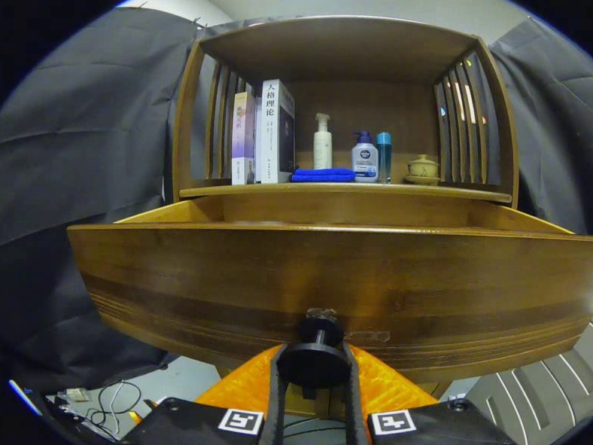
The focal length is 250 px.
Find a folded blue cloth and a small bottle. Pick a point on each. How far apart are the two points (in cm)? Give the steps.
Folded blue cloth: pixel (323, 173), depth ≈ 49.3 cm
Small bottle: pixel (364, 158), depth ≈ 51.2 cm
Offset in the image plane ≈ 10.7 cm
Depth offset = 51.2 − 49.3 = 1.9 cm
Distance = √(offset in the image plane² + depth offset²) = √(10.7² + 1.9²) = 10.9 cm
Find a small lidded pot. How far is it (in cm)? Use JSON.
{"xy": [422, 169], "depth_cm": 50.9}
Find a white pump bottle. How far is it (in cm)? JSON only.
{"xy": [323, 143], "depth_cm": 52.8}
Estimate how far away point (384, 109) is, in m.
0.567
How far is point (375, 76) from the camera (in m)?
0.513
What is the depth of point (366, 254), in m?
0.125
